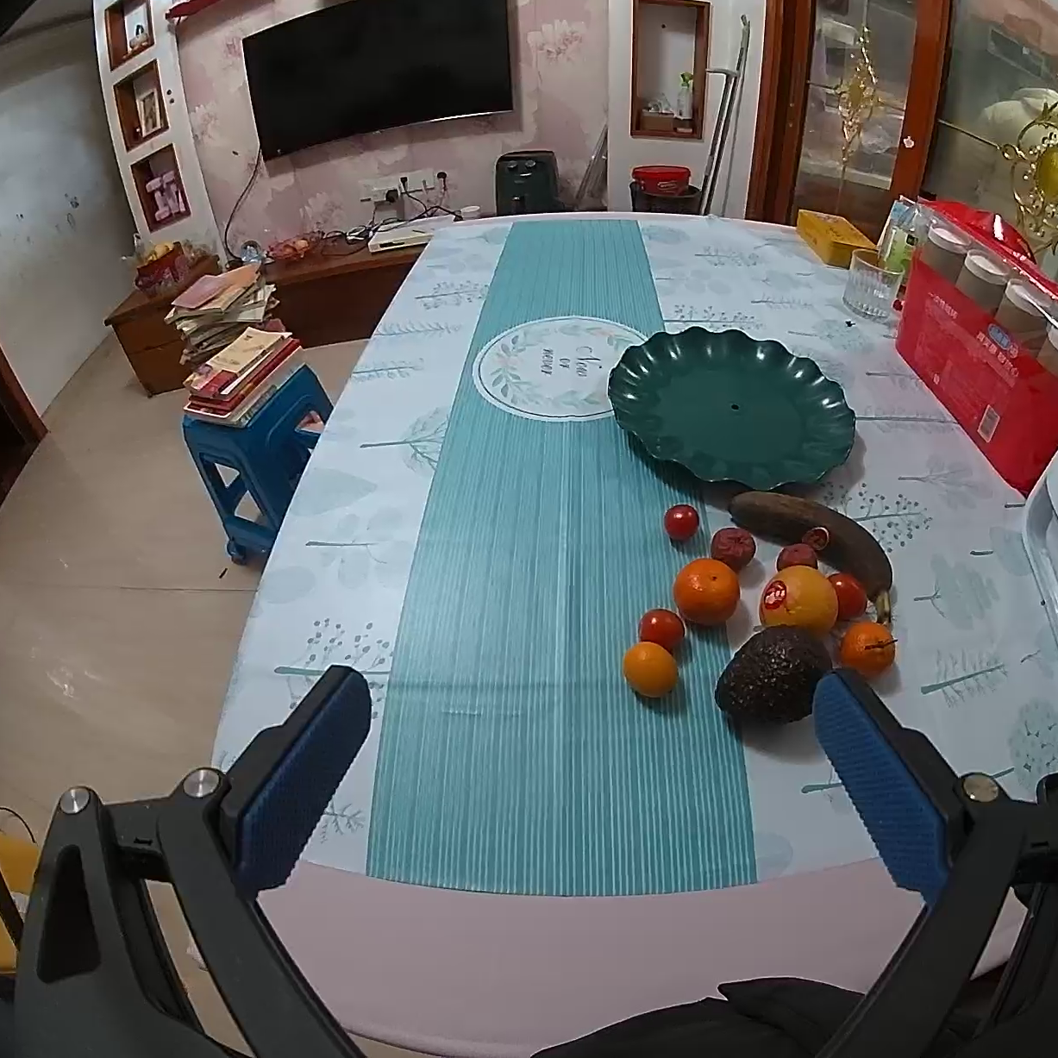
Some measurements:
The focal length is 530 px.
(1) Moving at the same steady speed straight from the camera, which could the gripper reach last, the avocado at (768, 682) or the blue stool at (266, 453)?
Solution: the blue stool
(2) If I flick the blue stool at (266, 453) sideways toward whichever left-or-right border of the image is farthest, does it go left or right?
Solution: right
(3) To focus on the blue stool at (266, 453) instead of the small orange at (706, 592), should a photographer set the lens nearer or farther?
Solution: farther
